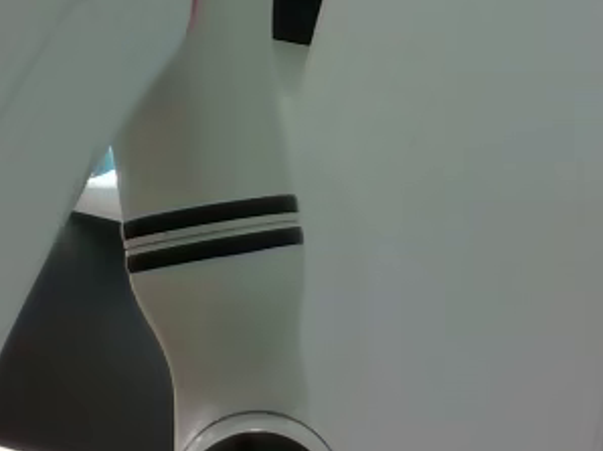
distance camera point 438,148 79 centimetres
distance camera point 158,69 39 centimetres
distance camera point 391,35 81 centimetres
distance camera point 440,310 77 centimetres
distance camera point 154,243 47 centimetres
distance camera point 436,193 78 centimetres
